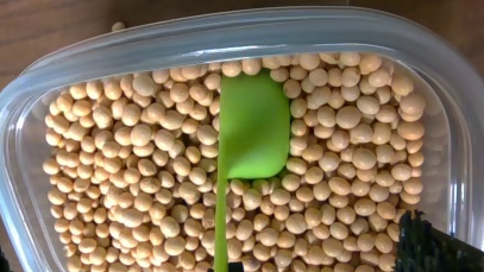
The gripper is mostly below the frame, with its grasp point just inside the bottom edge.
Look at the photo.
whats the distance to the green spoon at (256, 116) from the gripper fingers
About 57 millimeters
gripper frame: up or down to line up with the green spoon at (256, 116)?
Up
